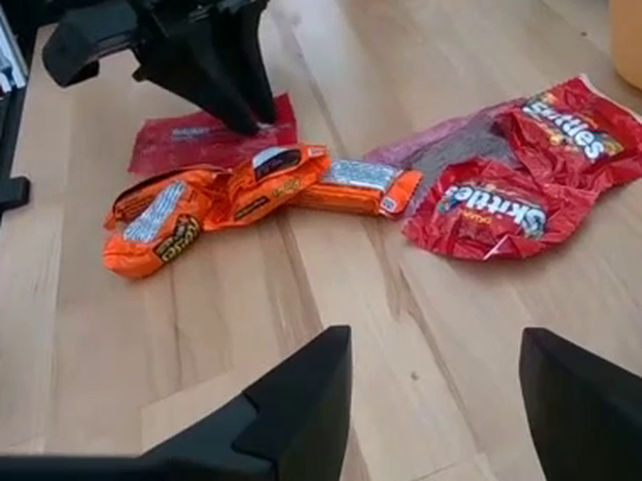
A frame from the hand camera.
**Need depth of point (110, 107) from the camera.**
46.1 cm.

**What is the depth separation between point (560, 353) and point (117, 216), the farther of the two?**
25.3 cm.

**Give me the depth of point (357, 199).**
30.8 cm.

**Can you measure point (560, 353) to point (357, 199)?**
22.6 cm.

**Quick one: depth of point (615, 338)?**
22.7 cm.

